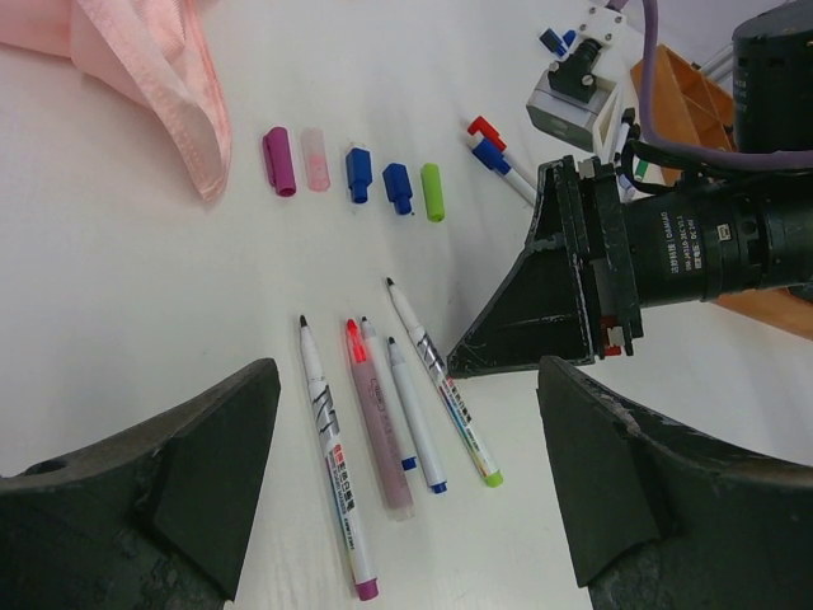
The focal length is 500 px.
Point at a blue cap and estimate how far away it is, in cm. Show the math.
Location: (396, 178)
Edges: (392, 164), (404, 214)
Span in pixels = sqrt((404 - 392)^2 + (214 - 164)^2) = 51 px
Physical span ≈ 3.4 cm
Depth = focal length * physical span / span in pixels = 500 * 3.4 / 51 = 33.3 cm
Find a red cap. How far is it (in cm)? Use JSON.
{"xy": [480, 126], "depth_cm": 40.1}
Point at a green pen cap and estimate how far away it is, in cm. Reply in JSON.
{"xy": [430, 172], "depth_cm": 34.8}
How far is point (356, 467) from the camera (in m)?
0.244
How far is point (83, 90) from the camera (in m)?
0.243
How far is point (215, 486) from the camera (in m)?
0.099
